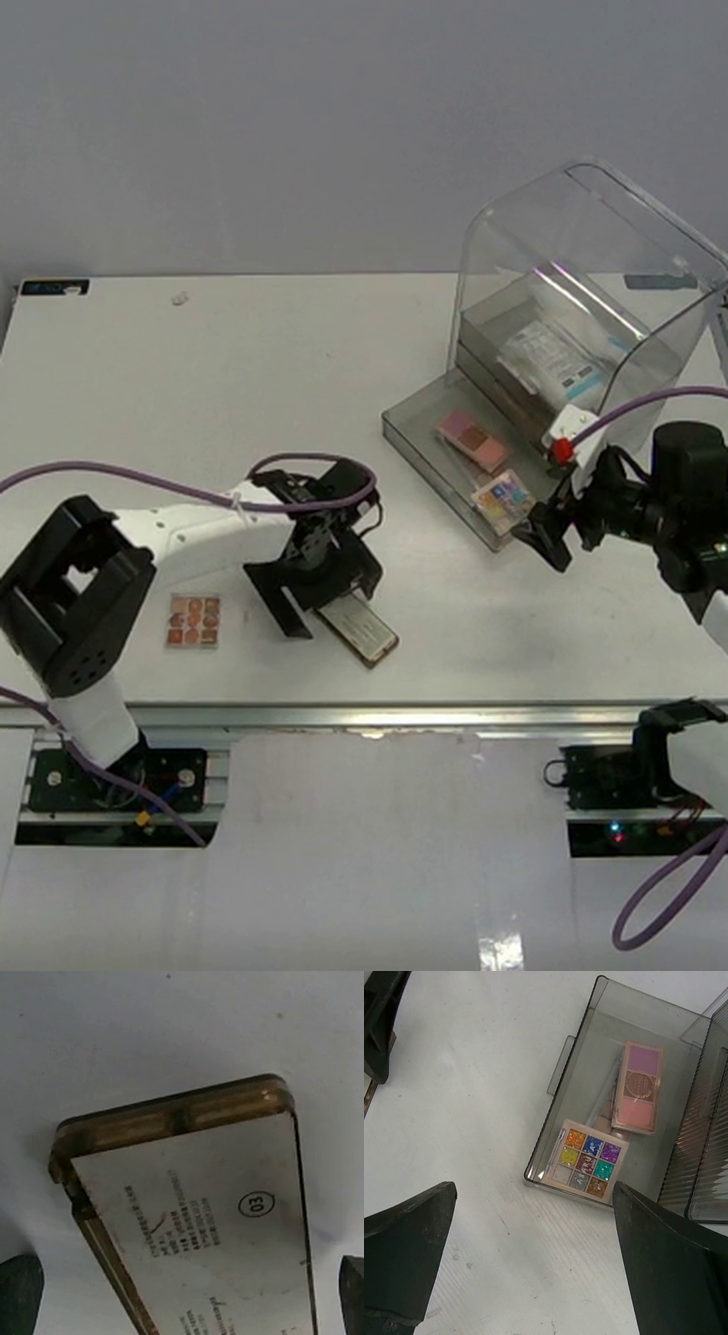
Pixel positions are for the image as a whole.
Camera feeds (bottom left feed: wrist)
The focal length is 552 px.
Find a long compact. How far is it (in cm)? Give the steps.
Location: (203, 1272)
Opposite edges: (102, 1269), (307, 1228)
Apparent size = sqrt((307 - 102)^2 + (1269 - 1228)^2) = 209 px
Physical size: about 5.1 cm
Depth = focal length * physical size / apparent size = 552 * 5.1 / 209 = 13.5 cm
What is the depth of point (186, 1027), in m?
0.104
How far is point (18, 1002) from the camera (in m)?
0.096
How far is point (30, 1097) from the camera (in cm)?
11.1
